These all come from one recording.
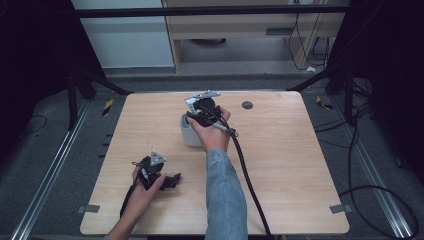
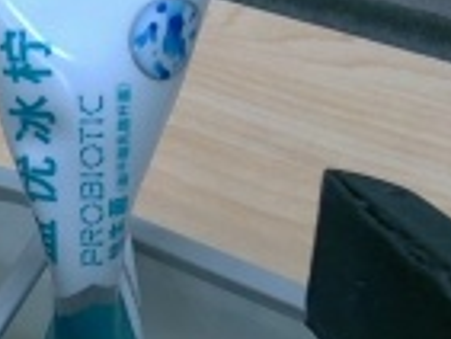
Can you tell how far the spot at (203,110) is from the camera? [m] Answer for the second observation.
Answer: 0.336 m
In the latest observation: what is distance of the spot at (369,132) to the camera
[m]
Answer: 0.340 m
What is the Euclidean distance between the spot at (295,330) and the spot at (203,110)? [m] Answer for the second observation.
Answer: 0.190 m
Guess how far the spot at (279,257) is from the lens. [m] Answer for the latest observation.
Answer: 0.292 m
